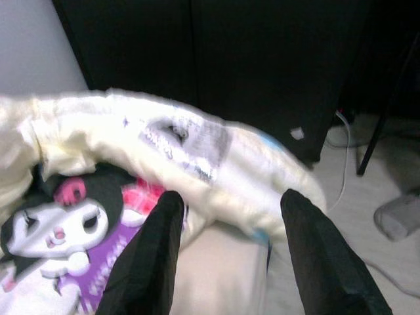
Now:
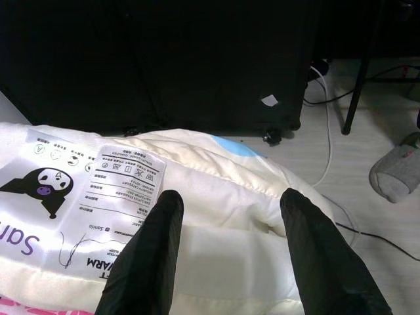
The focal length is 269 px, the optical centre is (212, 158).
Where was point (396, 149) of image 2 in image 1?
[401, 197]
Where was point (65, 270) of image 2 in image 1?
[184, 170]
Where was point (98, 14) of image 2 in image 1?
[180, 47]
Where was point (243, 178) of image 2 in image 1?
[272, 158]
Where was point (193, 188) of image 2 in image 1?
[245, 154]
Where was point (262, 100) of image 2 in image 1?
[291, 133]
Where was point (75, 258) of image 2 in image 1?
[189, 166]
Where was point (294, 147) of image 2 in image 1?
hidden
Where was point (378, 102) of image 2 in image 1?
[394, 155]
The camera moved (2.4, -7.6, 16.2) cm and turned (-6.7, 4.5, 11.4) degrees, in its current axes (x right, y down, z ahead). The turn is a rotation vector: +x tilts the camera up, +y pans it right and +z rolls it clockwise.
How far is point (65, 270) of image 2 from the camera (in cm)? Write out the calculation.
Match in image 1: (184, 170)
Lens distortion: small
Without the rotation = (184, 170) rotated by (6.7, -4.5, -11.4) degrees = (162, 146)
Disparity in y = 146 − 270 = -124 px
Pixels from centre = 146 − 158 = -12 px
Depth = (focal length × move down − pixels from centre × move ahead) ÷ disparity = (269 × (-7.6) − (-12) × 16.2) ÷ (-124) = (-2044.4 − (-194.4)) ÷ (-124) = -1850 ÷ (-124) = 14.9 cm
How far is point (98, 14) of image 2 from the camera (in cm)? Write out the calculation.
Match in image 1: (180, 47)
Lens distortion: small
Without the rotation = (180, 47) rotated by (6.7, -4.5, -11.4) degrees = (130, 18)
Disparity in x = 130 − 98 = 32 px
Pixels from centre = 130 − 212 = -82 px
Depth = (focal length × move right − pixels from centre × move ahead) ÷ disparity = (269 × 2.4 − (-82) × 16.2) ÷ 32 = (645.6 − (-1328.4)) ÷ 32 = 1974 ÷ 32 = 61.7 cm
